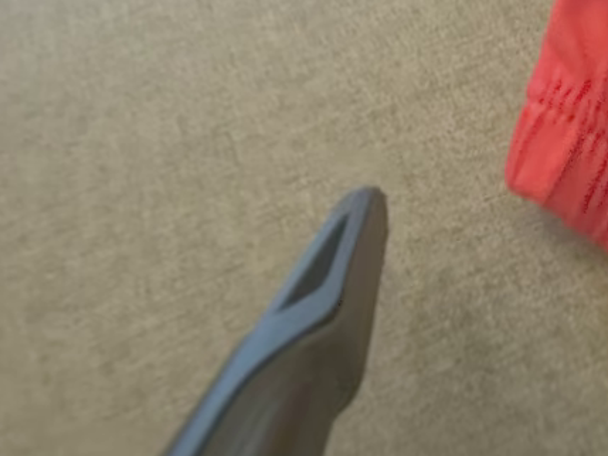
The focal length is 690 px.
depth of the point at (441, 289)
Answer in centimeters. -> Close to 11.3 cm.
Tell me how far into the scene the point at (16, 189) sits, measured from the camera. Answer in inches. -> Looks like 6.1 in.
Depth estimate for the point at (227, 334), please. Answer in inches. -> About 4.8 in.
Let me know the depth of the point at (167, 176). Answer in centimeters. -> 14.3 cm, roughly.
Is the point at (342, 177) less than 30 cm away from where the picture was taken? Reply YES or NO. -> YES
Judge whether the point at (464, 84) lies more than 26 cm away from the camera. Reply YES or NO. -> NO
